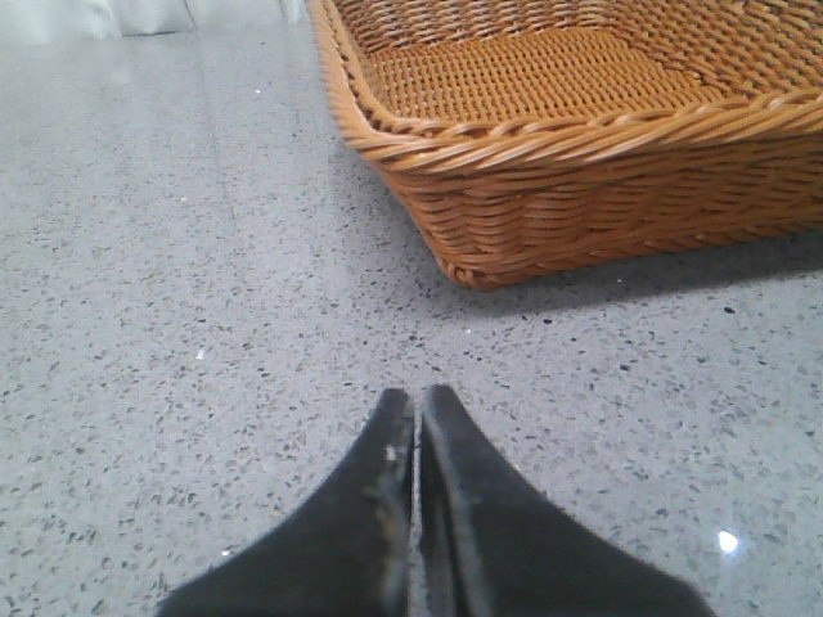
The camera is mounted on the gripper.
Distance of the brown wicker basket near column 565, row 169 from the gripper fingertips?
Roughly 9.5 centimetres.

